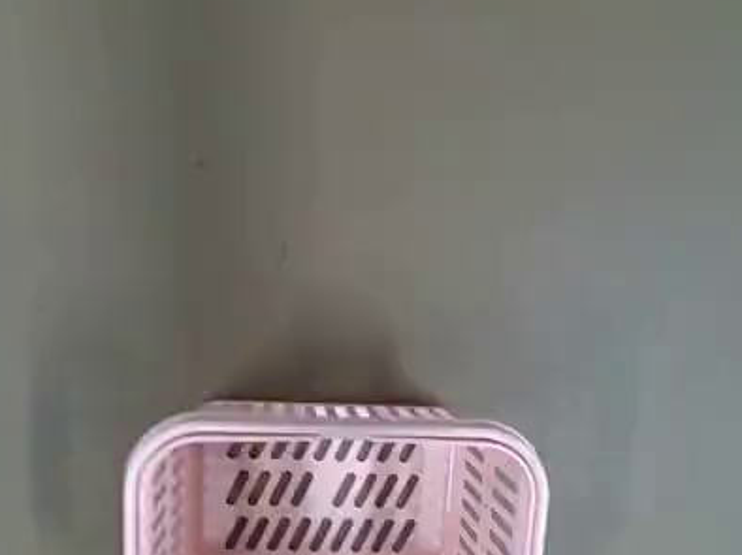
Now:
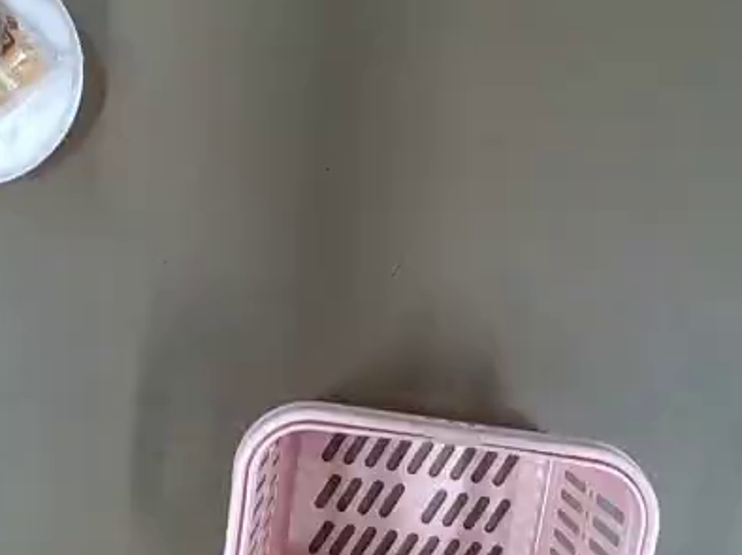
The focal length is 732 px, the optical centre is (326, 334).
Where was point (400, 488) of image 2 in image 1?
[308, 476]
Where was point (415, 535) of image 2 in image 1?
[328, 519]
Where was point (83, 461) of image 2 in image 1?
out of view
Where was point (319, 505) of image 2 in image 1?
[230, 502]
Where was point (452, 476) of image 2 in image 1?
[359, 459]
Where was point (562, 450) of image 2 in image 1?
[456, 433]
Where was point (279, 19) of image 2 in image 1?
[129, 12]
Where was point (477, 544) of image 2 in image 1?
[390, 521]
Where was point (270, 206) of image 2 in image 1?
[143, 208]
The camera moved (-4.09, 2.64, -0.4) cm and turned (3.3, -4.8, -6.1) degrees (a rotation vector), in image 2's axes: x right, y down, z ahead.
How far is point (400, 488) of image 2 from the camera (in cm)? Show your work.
Same point in image 1: (308, 476)
Lens distortion: small
Without the rotation = (308, 476) rotated by (-3.3, 4.8, 6.1) degrees = (352, 521)
Disparity in x = 352 − 400 = -48 px
Pixels from centre = 352 − 326 = 26 px
Depth = (focal length × move right − pixels from centre × move ahead) / disparity = (732 × (-4.09) − 26 × (-0.4)) / (-48) = (-2993.88 − (-10.4)) / (-48) = -2983.48 / (-48) = 62.2 cm
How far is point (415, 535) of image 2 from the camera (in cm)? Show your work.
Same point in image 1: (328, 519)
Lens distortion: small
Without the rotation = (328, 519) rotated by (-3.3, 4.8, 6.1) degrees = (368, 568)
Disparity in x = 368 − 415 = -47 px
Pixels from centre = 368 − 326 = 42 px
Depth = (focal length × move right − pixels from centre × move ahead) / disparity = (732 × (-4.09) − 42 × (-0.4)) / (-47) = (-2993.88 − (-16.8)) / (-47) = -2977.08 / (-47) = 63.3 cm
